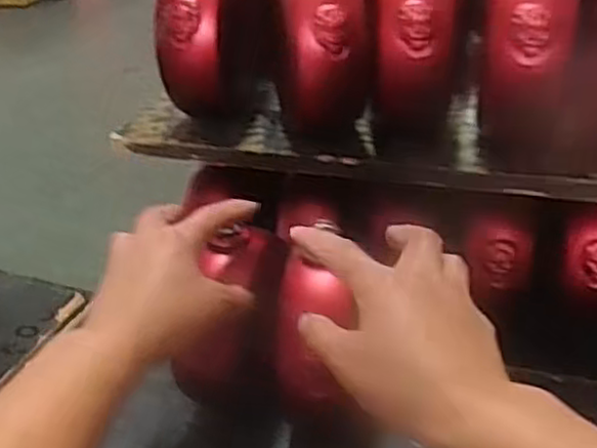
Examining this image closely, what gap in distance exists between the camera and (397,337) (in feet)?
1.108

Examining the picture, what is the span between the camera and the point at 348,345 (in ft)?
1.169

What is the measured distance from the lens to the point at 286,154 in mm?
590

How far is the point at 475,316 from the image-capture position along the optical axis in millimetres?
368

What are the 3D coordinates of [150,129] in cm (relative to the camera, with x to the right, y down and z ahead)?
(-12.7, -8.0, 62.5)

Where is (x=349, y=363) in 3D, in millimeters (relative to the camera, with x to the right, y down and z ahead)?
(25, 68, 351)

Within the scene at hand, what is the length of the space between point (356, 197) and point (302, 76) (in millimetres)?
104

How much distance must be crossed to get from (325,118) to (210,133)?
0.110 m

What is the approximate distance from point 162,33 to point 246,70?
11.3cm

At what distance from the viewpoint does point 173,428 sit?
1.818 ft

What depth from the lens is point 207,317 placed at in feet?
1.363

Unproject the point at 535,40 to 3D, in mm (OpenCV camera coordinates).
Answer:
(150, -115, 479)

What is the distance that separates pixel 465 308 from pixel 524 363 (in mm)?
232

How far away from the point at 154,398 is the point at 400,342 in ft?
1.038

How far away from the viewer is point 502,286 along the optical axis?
1.849ft

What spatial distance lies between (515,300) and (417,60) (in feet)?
0.650

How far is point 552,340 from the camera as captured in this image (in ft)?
1.872

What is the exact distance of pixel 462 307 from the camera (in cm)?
36.7
